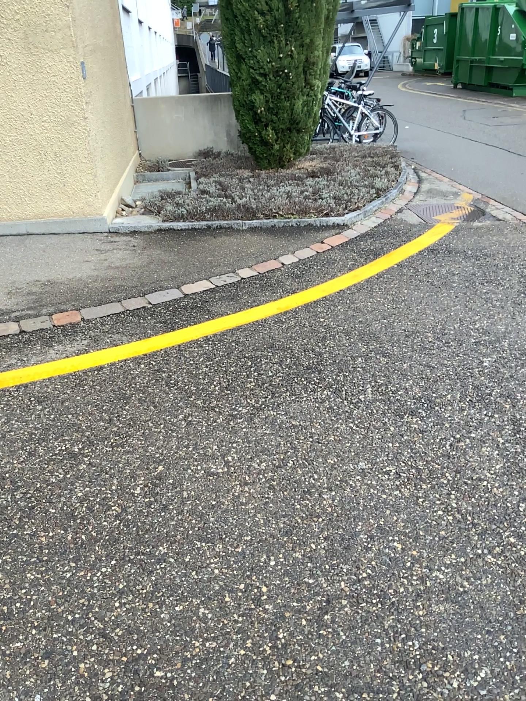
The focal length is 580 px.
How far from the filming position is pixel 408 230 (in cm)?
497

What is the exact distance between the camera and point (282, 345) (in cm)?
317

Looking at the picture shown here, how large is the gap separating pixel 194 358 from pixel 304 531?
1.31 metres

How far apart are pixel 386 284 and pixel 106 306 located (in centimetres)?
185

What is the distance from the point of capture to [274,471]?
2229 mm

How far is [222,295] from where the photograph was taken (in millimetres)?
3779

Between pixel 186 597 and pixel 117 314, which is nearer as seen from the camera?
pixel 186 597

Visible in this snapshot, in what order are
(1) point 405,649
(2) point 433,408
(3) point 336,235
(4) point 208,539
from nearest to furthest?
(1) point 405,649, (4) point 208,539, (2) point 433,408, (3) point 336,235

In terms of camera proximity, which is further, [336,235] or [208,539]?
[336,235]

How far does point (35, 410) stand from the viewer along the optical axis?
2600mm

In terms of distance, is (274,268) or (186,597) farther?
(274,268)

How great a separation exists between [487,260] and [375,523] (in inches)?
118

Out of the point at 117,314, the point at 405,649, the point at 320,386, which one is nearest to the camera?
the point at 405,649

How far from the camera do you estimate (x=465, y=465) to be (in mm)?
2236

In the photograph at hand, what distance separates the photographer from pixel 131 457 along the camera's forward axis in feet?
7.53

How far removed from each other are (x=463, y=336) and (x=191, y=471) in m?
1.81

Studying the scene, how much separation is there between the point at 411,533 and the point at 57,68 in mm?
4205

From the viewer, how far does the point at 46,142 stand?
459cm

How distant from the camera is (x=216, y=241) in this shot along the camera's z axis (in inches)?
186

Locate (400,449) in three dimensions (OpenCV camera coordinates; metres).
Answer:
(0.56, 0.43, 2.34)

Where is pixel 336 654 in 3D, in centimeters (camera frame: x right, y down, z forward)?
(20, 84, 157)

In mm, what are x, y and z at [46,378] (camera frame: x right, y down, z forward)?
(-1054, 172, 2846)

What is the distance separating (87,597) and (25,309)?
2289 millimetres
